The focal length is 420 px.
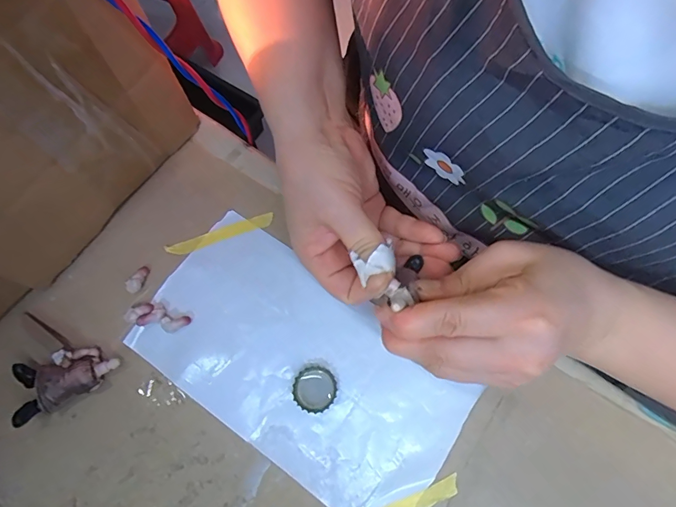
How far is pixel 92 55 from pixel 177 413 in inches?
8.71

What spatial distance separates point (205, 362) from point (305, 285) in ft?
0.279

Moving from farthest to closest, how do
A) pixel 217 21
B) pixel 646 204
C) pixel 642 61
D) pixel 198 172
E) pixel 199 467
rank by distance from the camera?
1. pixel 217 21
2. pixel 198 172
3. pixel 199 467
4. pixel 646 204
5. pixel 642 61

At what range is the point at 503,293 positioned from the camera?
0.673 ft

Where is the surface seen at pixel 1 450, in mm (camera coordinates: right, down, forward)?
(-216, 126, 264)

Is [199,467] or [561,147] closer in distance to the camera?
[561,147]

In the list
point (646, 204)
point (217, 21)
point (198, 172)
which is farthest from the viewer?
point (217, 21)

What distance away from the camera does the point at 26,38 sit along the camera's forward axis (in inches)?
7.66

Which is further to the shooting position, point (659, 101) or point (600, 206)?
point (600, 206)

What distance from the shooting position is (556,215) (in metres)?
0.243

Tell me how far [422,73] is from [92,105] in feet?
0.645

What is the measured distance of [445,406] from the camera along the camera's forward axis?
27.1 centimetres

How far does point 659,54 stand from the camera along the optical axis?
0.576 ft

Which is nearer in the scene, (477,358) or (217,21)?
(477,358)

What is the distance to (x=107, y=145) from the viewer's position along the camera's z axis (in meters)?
0.268

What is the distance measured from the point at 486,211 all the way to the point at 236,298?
0.186 meters

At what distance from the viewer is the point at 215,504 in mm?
255

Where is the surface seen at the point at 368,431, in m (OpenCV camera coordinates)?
(0.019, 0.113, 0.269)

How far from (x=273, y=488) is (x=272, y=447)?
0.023m

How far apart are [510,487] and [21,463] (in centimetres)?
30.5

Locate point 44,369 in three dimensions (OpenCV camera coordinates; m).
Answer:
(-0.188, 0.074, 0.263)

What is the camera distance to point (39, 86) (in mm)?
211

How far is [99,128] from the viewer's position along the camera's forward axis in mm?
255
